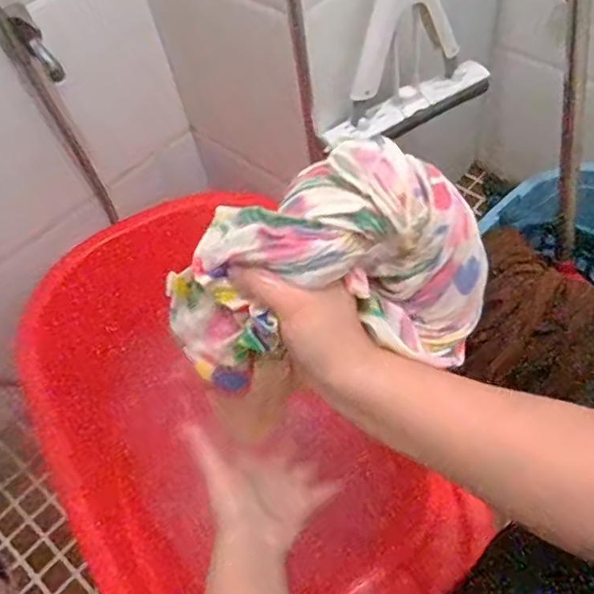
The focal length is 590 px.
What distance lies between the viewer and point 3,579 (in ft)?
3.079

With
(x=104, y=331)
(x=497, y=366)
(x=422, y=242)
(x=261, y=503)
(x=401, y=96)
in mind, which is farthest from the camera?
(x=104, y=331)

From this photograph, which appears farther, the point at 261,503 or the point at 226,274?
the point at 261,503

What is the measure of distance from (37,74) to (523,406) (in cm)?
70.0

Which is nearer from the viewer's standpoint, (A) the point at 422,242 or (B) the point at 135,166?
(A) the point at 422,242

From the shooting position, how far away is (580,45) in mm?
646

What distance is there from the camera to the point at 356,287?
15.89 inches

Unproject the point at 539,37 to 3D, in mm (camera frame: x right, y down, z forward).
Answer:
(429, -460, 1006)

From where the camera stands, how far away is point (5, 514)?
1011 mm

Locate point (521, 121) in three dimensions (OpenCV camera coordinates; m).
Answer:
(0.443, -0.346, 1.126)

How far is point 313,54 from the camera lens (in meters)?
0.744

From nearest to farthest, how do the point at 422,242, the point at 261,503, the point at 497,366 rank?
the point at 422,242, the point at 261,503, the point at 497,366

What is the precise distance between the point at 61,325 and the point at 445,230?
676 millimetres

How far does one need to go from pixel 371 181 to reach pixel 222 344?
154 mm

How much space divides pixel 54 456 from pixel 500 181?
1.008 metres

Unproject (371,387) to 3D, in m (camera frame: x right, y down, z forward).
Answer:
(0.051, 0.060, 0.394)

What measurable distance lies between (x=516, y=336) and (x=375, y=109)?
1.169 ft

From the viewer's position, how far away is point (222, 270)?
0.397 m

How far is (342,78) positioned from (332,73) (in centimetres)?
1.4

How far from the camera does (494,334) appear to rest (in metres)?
0.740

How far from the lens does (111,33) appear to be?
2.941ft

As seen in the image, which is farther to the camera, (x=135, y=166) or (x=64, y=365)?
(x=135, y=166)

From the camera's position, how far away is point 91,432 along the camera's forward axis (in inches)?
33.53
